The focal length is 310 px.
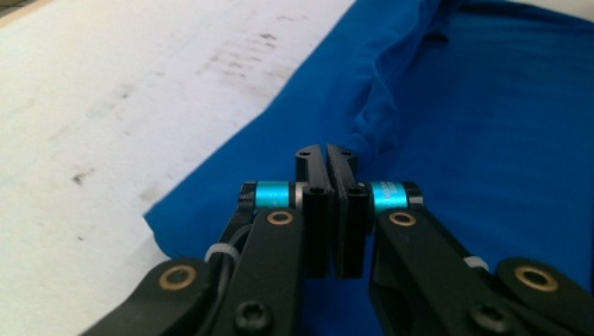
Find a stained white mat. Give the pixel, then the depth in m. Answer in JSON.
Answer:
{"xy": [126, 105], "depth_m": 0.224}

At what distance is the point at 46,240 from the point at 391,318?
0.600ft

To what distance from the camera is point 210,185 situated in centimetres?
17.4

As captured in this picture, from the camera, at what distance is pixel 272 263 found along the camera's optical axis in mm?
60

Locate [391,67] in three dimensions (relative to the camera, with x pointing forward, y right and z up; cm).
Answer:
(20.6, 6.4, 6.8)

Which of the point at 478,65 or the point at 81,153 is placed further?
the point at 478,65

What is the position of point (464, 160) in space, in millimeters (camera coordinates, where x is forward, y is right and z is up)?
(176, 97, 5)

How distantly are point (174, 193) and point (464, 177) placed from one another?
0.534 ft

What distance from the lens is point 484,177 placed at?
0.17m

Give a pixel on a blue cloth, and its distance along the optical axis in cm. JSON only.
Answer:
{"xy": [449, 126], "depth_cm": 19.2}

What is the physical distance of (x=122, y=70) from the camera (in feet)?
0.83

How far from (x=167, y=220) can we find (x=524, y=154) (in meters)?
0.20

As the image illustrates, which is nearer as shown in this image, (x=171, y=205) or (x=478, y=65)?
(x=171, y=205)

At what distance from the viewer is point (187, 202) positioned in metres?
0.17

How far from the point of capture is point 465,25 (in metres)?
0.25

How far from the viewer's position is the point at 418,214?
0.08 m

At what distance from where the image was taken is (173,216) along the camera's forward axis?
0.16m

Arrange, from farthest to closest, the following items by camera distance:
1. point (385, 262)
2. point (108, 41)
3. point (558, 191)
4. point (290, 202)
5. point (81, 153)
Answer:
point (108, 41) → point (81, 153) → point (558, 191) → point (290, 202) → point (385, 262)

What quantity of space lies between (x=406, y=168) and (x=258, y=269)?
138mm
